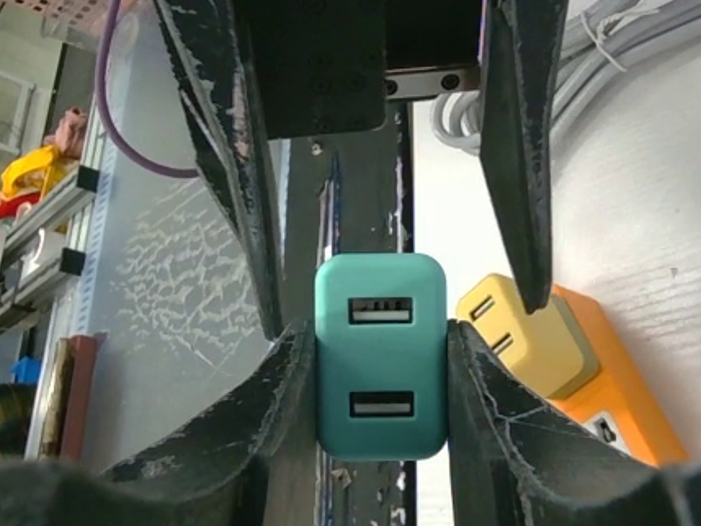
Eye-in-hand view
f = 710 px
Input: From where this photo was taken, how far away is the spot at (499, 13), in metres?
Output: 0.166 metres
Input: Kindly provide the distance between the spot at (69, 247) and the spot at (474, 13). Answer in metres.
Output: 0.773 metres
Input: What's the depth to the spot at (559, 353), in metres?
Output: 0.256 metres
Input: Depth-wise, the spot at (350, 450) or the spot at (481, 386): which comes first?
Output: The spot at (481, 386)
Input: Quick one: depth of the spot at (170, 273), in metres?
Output: 0.646 metres
Input: How distant is the spot at (170, 273) from the spot at (499, 13), in metres?
Output: 0.523 metres
Input: Which of the spot at (474, 13) and the spot at (69, 247) is the camera farther from?
Output: The spot at (69, 247)
